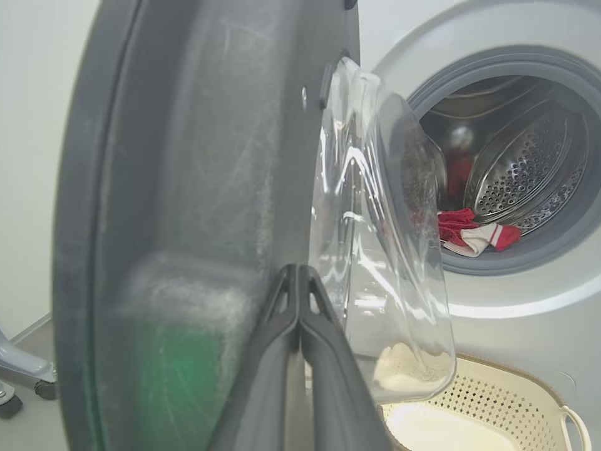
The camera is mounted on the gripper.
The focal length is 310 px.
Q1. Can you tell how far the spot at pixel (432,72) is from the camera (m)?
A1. Approximately 0.388 m.

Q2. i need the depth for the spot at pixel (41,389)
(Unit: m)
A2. 0.622 m or so.

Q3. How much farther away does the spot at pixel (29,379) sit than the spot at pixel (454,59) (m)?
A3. 0.276 m, approximately.

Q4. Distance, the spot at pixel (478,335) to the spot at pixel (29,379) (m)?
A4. My estimate is 0.921 m.

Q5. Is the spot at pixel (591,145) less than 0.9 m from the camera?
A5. Yes.

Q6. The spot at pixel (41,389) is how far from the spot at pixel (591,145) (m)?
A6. Best guess: 1.058 m.

